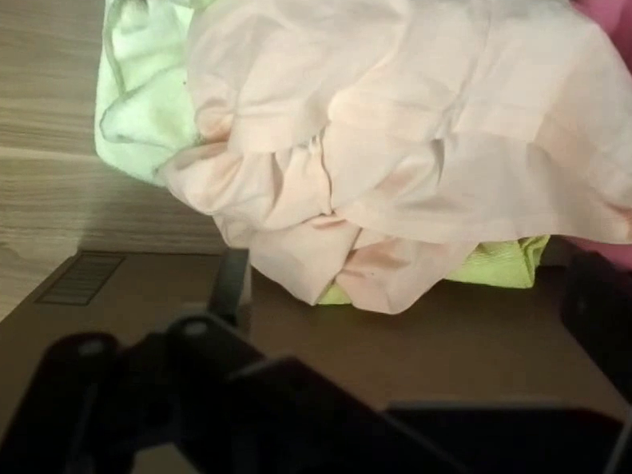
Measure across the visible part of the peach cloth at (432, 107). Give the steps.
Physical size: about 26.6 cm
Endpoints: (168, 185), (617, 53)
Size in pixels = sqrt((617 - 168)^2 + (185 - 53)^2) = 468 px
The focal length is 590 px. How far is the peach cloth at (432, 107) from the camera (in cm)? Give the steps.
Depth = focal length * physical size / size in pixels = 590 * 26.6 / 468 = 33.5 cm
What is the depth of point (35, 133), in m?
0.454
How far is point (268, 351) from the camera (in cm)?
35.0
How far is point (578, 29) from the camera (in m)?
0.320
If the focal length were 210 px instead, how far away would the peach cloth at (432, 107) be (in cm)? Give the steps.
Depth = focal length * physical size / size in pixels = 210 * 26.6 / 468 = 11.9 cm
